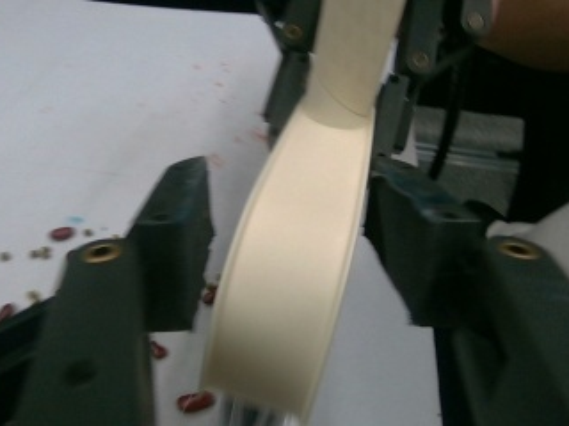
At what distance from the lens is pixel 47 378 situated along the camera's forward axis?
0.05 meters

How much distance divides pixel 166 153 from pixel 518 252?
26.4 cm

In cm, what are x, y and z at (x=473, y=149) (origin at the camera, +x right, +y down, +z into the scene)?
(73.0, -24.4, 151.7)

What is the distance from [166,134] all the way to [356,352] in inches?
8.63

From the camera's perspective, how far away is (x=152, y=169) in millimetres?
282

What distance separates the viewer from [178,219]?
0.264 ft

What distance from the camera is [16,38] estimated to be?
0.41 meters

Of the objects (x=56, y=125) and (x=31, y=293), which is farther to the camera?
(x=56, y=125)

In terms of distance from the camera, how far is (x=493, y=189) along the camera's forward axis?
4.541 ft

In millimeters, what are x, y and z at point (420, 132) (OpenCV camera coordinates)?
(533, -319, 1539)

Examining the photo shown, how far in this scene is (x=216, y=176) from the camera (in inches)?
11.05

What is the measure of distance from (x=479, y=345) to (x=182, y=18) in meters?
0.48

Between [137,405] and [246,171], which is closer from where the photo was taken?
[137,405]

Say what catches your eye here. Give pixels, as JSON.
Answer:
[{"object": "cream brush", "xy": [290, 267]}]

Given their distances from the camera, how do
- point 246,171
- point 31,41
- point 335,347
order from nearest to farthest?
point 335,347, point 246,171, point 31,41

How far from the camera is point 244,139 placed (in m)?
0.31

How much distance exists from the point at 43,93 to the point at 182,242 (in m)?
0.35

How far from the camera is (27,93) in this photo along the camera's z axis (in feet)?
1.11
